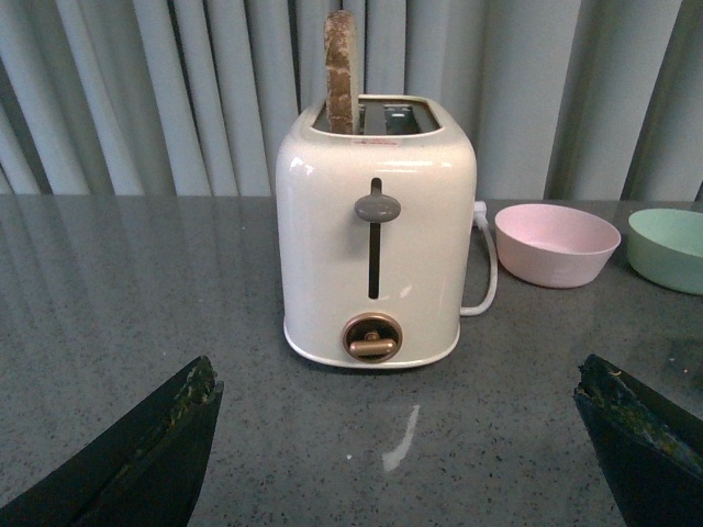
(1) Pick whichever of the toaster and the pink bowl at 560,242 is closer to the fingertips.
Solution: toaster
(2) At what distance from the camera does the green bowl at 679,268 appear? [mm] Just the number.
Solution: 397
(3) Would you say the green bowl at 679,268 is left or right of the gripper?
Solution: right
